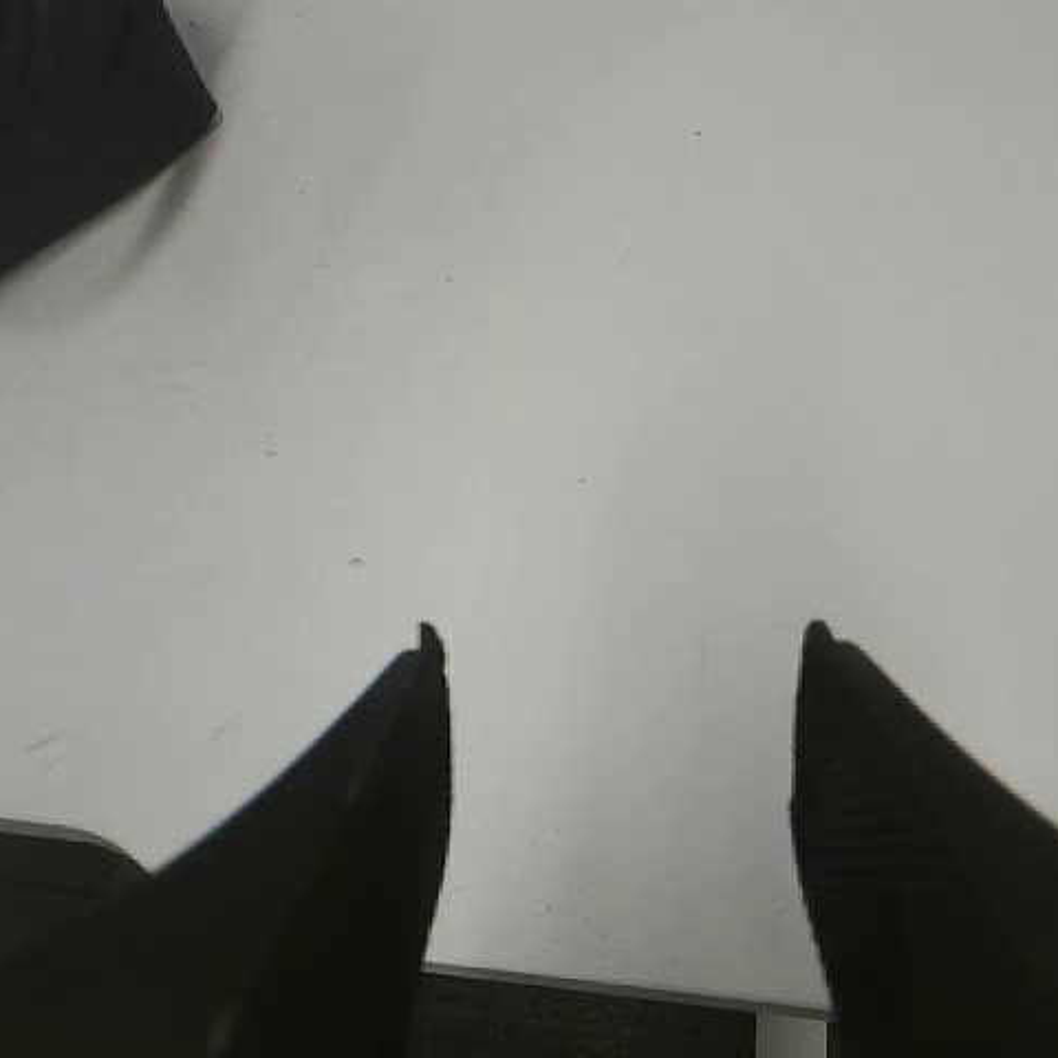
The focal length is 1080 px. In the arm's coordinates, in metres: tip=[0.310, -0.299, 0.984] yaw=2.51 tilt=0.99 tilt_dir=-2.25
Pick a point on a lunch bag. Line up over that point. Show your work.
Lunch bag: at (38, 113)
Spot straight below the gripper: (561, 996)
Offset right in the picture ~ -0.198 m
Offset up in the picture ~ 0.294 m
Picture right, in the arm's axes = (cos(yaw), sin(yaw)) = (cos(2.51), sin(2.51)) = (-0.807, 0.590)
Picture up, in the arm's axes = (-sin(yaw), cos(yaw)) = (-0.590, -0.807)
Move = offset right * picture right + offset up * picture up = -0.198 * (-0.807, 0.590) + 0.294 * (-0.590, -0.807) = (-0.014, -0.354) m
Target = tip + move = (0.310, -0.299) + (-0.014, -0.354) = (0.296, -0.653) m
Distance to move = sqrt((-0.014)**2 + (-0.354)**2) = 0.354 m
Lined up to begin with (within 0.02 m)? 0.354 >= 0.02, so no
